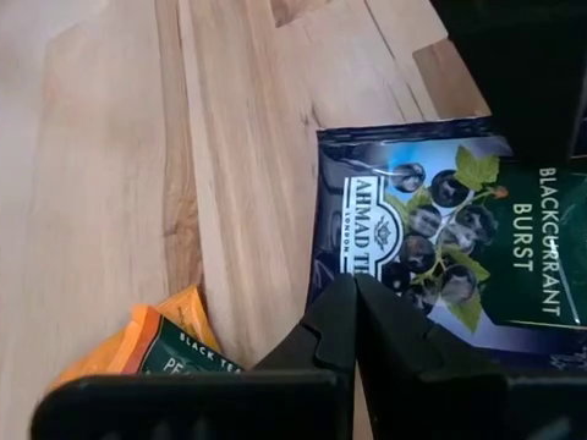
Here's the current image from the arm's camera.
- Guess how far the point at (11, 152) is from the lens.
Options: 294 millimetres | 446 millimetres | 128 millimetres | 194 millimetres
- 194 millimetres
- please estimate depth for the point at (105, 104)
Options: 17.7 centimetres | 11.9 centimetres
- 17.7 centimetres
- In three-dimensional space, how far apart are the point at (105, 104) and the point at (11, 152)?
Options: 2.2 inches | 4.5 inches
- 2.2 inches
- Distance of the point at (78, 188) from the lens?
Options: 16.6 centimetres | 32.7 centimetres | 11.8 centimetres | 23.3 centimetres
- 16.6 centimetres
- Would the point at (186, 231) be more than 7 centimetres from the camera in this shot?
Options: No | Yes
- Yes
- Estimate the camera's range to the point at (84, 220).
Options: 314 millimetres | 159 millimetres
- 159 millimetres
